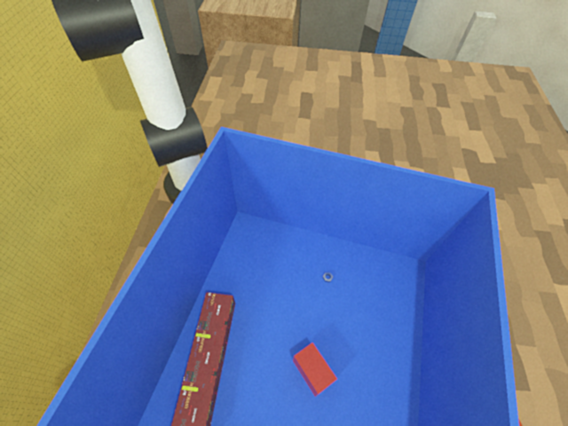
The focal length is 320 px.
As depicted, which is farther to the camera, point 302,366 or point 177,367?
point 177,367

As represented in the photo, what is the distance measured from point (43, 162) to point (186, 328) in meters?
0.455

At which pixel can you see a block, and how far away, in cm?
(313,369), 45.8 cm

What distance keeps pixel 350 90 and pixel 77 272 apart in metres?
0.870

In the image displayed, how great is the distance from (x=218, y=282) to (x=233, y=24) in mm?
1787

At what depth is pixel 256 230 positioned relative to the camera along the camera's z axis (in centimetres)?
63.8

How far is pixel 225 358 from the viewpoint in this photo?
1.650 feet

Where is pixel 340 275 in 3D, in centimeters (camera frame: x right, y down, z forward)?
(10.4, 11.6, 58.7)

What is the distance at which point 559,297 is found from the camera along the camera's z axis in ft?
1.891

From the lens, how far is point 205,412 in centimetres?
42.7

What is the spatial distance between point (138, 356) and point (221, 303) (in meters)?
0.144

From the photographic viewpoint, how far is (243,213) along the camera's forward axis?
0.660m

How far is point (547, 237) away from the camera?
64.9 centimetres

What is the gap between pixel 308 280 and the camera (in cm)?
57.9

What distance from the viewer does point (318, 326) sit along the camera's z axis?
0.534m

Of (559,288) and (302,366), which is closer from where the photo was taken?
(302,366)

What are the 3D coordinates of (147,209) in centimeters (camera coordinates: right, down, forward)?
(-28.6, -0.8, 66.4)

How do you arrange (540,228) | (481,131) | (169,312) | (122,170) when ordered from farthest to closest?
(122,170) > (481,131) > (540,228) > (169,312)
